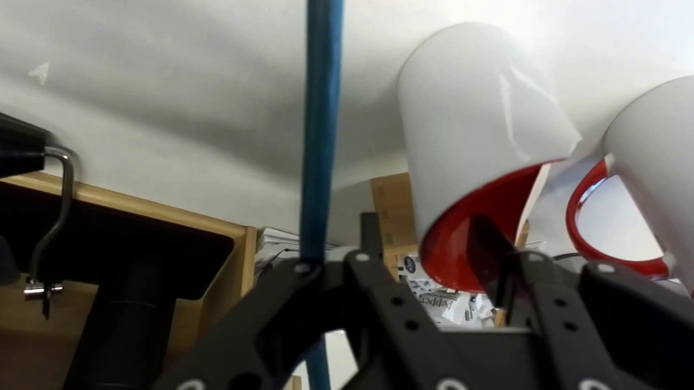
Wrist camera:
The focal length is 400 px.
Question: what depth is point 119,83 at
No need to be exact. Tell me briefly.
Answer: About 8 inches from the camera.

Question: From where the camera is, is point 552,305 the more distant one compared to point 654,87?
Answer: no

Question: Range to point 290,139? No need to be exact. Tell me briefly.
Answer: About 10 inches from the camera.

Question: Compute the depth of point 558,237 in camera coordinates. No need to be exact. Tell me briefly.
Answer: Around 14 inches.

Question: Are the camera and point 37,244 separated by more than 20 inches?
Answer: no

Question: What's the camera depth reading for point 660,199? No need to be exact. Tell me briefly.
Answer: About 9 inches.

